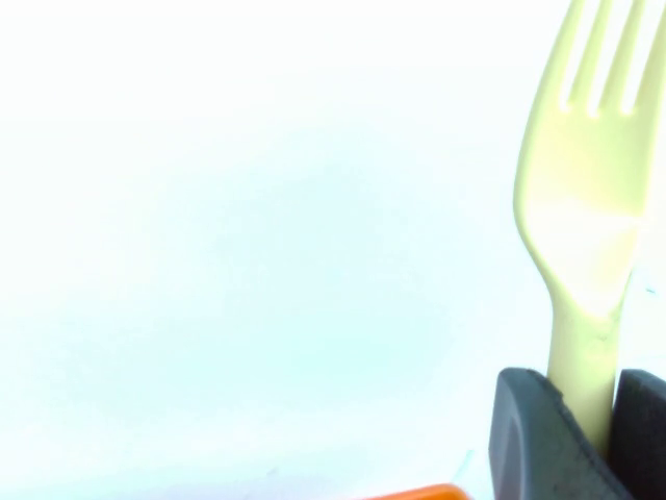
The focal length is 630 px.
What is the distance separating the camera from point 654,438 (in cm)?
9.7

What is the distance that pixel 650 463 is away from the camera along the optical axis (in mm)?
97

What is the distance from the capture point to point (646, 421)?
3.87 inches

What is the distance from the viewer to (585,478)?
2.98 inches

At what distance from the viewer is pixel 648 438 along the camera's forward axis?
9.8 cm

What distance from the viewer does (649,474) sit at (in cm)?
9.8
